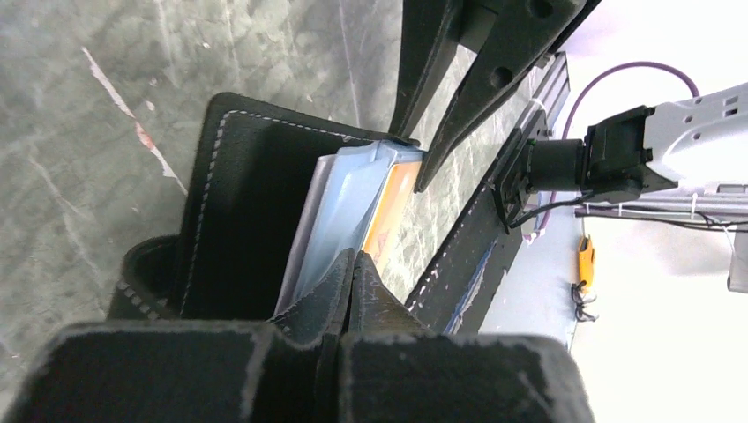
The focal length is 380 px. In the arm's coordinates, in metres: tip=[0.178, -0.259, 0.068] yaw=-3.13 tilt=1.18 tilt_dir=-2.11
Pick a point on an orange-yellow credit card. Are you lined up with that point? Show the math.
Orange-yellow credit card: at (380, 238)
Where the gripper would land if lowered straight down: (265, 250)
Error right in the image ~ 0.025 m
Error up in the image ~ 0.007 m
Image right, in the arm's axes = (cos(yaw), sin(yaw)) = (cos(-3.13), sin(-3.13)) = (-1.000, -0.012)
Image up, in the arm's axes = (-sin(yaw), cos(yaw)) = (0.012, -1.000)
Move = error right * image right + error up * image up = 0.025 * (-1.000, -0.012) + 0.007 * (0.012, -1.000) = (-0.025, -0.007) m
Target = tip + move = (0.178, -0.259) + (-0.025, -0.007) = (0.153, -0.266) m
Distance to move = sqrt((-0.025)**2 + (-0.007)**2) = 0.026 m
Lined up (within 0.02 m)? 0.026 >= 0.02, so no
